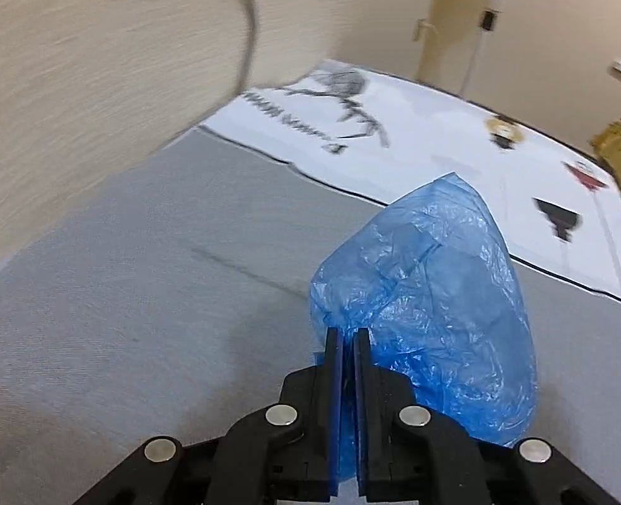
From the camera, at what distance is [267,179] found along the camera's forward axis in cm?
30.1

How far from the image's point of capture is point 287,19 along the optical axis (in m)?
0.39

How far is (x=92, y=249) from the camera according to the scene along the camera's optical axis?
0.22 m

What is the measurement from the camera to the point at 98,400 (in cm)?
15.6

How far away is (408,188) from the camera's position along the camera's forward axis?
327 millimetres

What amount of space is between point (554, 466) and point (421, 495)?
2.7 cm

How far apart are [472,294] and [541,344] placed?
0.14m

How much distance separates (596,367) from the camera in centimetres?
20.3

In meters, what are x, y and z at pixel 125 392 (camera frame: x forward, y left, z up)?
(0.163, 0.090, -0.067)

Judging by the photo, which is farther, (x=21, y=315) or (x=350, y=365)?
(x=21, y=315)

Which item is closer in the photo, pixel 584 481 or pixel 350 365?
pixel 584 481

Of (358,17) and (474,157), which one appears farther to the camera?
(358,17)

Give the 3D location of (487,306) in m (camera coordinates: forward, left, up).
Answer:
(0.123, -0.060, -0.019)

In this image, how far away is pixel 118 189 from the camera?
10.28 inches

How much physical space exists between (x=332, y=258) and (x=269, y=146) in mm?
220

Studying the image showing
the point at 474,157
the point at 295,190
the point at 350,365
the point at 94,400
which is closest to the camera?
the point at 350,365

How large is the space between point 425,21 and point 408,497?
1385 millimetres

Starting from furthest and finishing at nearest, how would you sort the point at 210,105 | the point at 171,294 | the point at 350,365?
the point at 210,105, the point at 171,294, the point at 350,365

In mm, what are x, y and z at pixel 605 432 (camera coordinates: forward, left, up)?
(166, -175, -112)

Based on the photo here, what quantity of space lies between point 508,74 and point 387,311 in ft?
4.89

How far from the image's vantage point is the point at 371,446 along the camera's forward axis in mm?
73

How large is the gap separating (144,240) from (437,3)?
4.755 ft

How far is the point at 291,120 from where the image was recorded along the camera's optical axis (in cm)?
37.5
